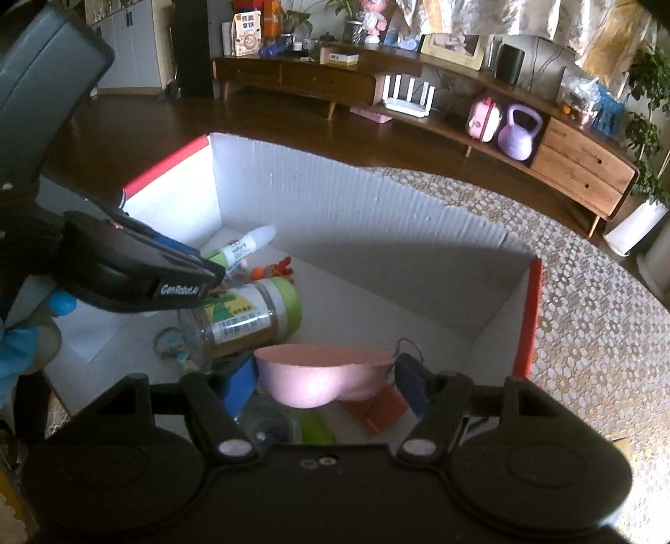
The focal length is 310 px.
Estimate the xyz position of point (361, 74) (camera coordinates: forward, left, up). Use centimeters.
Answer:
(128.5, -16.0, 103.7)

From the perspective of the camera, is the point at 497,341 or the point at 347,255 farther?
the point at 347,255

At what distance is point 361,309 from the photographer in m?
0.26

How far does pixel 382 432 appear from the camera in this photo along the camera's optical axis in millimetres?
193

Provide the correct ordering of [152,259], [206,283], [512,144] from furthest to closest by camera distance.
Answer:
[512,144] > [206,283] > [152,259]

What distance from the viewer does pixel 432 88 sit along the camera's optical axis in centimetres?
129.5

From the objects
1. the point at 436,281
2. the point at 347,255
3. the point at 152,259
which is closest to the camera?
the point at 152,259

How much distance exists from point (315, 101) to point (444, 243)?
198.0 cm

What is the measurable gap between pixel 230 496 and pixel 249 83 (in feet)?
6.85

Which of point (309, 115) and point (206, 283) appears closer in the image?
point (206, 283)

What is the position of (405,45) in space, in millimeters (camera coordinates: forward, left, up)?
(1261, -406, 1272)

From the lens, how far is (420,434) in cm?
6.2

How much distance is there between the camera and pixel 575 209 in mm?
1260

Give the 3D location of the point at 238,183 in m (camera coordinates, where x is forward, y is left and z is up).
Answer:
(0.259, 0.079, 0.090)

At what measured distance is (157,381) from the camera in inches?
8.10

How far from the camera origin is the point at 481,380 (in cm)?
16.6

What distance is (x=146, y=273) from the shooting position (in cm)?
9.6

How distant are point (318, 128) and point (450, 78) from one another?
793 mm

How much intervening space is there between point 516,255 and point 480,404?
0.434ft

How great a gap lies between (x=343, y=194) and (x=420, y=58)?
148.6 cm

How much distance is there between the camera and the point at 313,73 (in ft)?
4.55

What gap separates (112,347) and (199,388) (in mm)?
202

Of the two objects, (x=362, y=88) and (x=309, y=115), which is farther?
(x=309, y=115)
